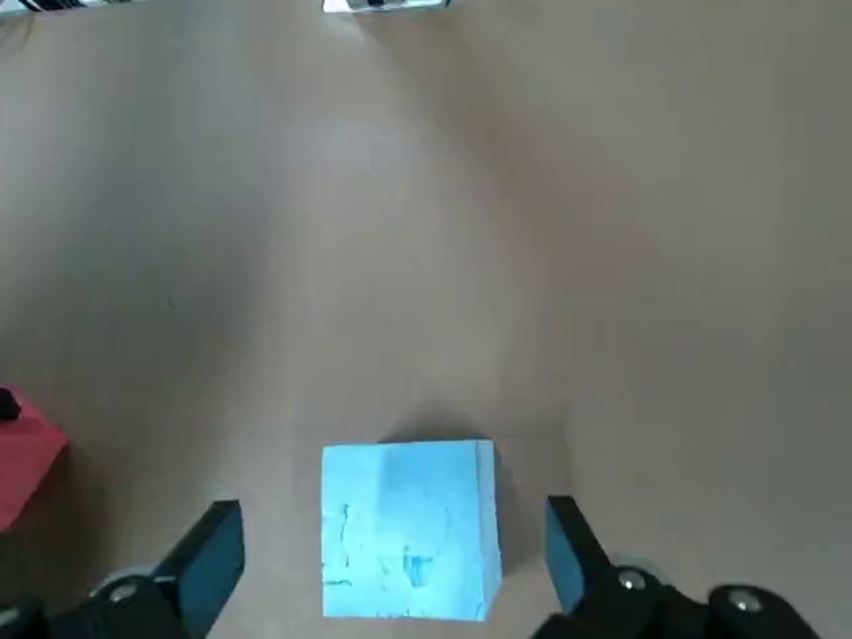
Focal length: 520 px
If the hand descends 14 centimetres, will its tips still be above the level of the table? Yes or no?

no

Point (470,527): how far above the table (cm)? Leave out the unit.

6.0

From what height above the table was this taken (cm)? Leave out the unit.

24.3

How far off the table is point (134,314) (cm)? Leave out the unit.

0.0

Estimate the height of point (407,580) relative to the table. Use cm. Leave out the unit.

6.1

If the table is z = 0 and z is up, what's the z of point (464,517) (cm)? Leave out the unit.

6.1

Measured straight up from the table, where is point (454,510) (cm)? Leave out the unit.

6.1

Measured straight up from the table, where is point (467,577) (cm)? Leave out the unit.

6.1

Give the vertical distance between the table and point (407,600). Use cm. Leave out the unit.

6.1

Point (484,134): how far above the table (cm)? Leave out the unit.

0.0

